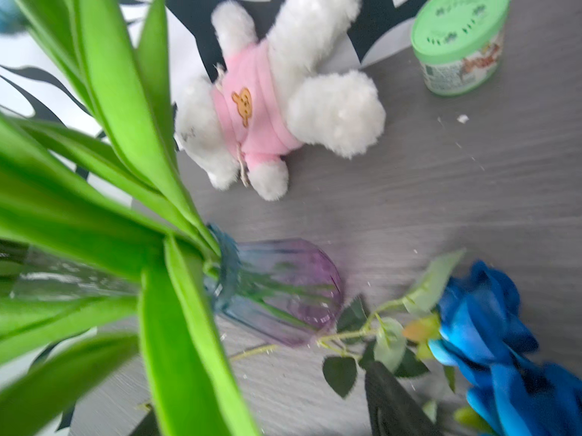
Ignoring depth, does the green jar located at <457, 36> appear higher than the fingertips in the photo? Yes
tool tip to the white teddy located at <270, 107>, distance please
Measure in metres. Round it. 0.26 m
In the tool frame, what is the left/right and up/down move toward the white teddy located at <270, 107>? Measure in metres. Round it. Left: 0.03 m, then up: 0.07 m
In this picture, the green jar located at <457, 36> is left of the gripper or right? Right
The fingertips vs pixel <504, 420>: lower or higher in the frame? Higher
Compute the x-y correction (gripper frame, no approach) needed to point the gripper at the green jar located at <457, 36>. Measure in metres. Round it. Right: 0.13 m, then up: 0.13 m
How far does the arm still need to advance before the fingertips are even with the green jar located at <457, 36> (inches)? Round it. 7 in
